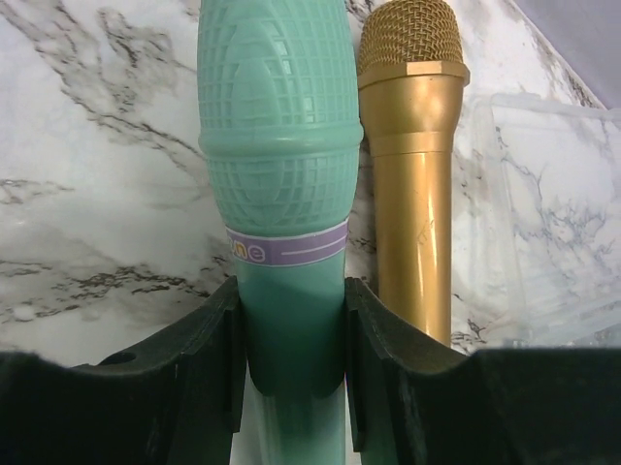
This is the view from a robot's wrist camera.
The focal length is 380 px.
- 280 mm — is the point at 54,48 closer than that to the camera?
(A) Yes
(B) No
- (A) Yes
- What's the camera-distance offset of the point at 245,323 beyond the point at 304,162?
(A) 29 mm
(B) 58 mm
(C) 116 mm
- (A) 29 mm
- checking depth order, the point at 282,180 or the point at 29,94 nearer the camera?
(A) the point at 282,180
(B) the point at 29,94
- (A) the point at 282,180
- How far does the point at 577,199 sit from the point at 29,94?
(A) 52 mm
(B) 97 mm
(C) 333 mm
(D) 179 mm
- (C) 333 mm
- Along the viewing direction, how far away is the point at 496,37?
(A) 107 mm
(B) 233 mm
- (B) 233 mm
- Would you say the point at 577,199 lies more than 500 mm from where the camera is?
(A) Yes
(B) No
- (B) No
